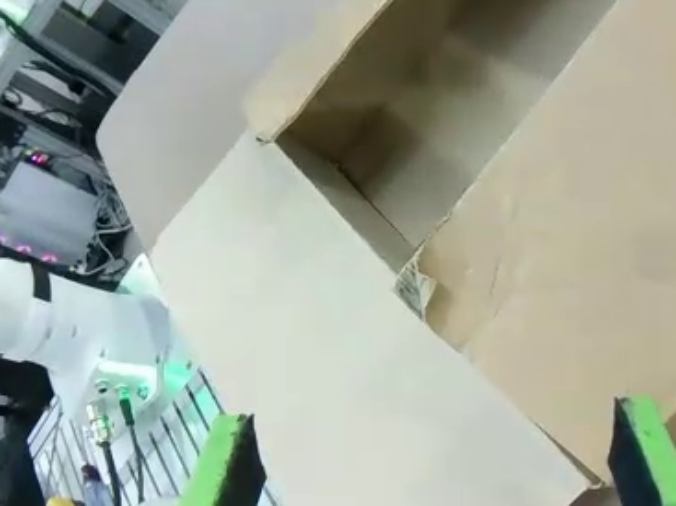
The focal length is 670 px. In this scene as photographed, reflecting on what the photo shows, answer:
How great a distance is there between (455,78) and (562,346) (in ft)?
0.972

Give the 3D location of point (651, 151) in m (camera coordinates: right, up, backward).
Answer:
(0.123, 0.040, -0.240)

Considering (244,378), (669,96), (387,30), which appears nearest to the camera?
(669,96)

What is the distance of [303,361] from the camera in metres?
0.370

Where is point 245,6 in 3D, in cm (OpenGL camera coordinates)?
(-11.0, 28.2, -72.7)

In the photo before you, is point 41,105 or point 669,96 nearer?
point 669,96

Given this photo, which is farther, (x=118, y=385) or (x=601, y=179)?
(x=118, y=385)

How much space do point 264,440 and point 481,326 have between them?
16.3 cm

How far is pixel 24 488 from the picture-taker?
1.054m

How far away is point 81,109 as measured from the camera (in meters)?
2.348

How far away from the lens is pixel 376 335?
347mm

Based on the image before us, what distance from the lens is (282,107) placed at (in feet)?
1.260

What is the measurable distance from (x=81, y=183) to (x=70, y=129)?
225mm

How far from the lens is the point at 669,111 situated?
0.237 metres

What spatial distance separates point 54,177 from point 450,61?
6.707 feet

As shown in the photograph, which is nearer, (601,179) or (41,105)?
(601,179)

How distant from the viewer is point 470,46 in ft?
1.620

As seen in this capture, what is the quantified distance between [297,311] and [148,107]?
500 millimetres

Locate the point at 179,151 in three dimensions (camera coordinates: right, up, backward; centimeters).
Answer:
(-17.4, 10.9, -70.7)

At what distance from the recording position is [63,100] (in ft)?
7.616

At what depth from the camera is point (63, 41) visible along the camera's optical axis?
2.168 meters

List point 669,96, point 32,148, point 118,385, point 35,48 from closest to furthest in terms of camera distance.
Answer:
point 669,96
point 118,385
point 35,48
point 32,148

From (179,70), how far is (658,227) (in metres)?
0.654
